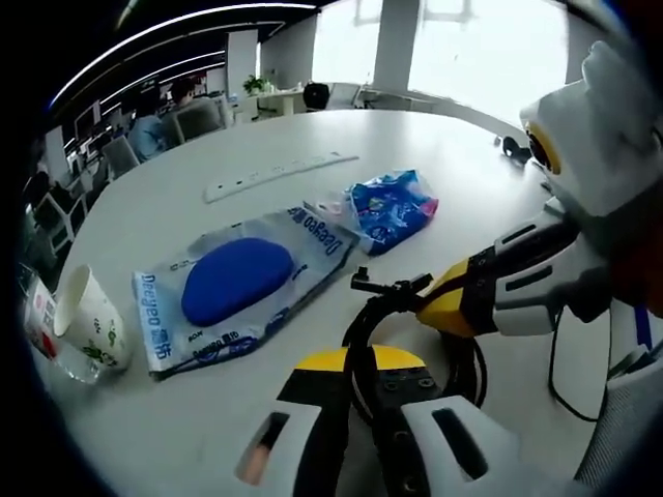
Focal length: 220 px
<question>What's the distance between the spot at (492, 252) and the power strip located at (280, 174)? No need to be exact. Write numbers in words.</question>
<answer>Thirty-three centimetres.</answer>
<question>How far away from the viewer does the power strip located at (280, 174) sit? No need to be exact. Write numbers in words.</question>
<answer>Thirty-four centimetres.</answer>
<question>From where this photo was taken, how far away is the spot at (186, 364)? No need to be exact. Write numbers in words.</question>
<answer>Eleven centimetres.</answer>
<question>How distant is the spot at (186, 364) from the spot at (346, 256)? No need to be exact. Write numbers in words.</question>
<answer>Sixteen centimetres.</answer>
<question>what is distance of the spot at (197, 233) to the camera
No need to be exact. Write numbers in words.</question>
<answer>Twenty-two centimetres.</answer>
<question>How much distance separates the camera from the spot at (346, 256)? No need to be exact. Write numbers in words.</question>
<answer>Nineteen centimetres.</answer>
